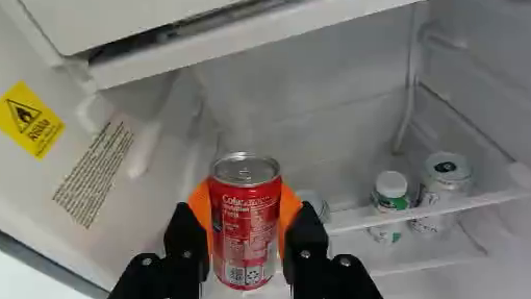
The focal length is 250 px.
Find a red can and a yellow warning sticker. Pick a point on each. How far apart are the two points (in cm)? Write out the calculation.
Red can: pixel (246, 224), depth ~ 17.6 cm
Yellow warning sticker: pixel (25, 118), depth ~ 13.0 cm
Difference across the image ~ 13.5 cm
Depth difference = 17.6 - 13.0 = 4.6 cm
Distance = sqrt(difference across the image**2 + depth difference**2) = sqrt(13.5**2 + 4.6**2) = 14.3 cm
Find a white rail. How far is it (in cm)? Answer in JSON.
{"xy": [487, 198], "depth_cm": 27.7}
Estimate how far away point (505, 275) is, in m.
0.355
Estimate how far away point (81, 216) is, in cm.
15.2
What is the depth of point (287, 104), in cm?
48.9
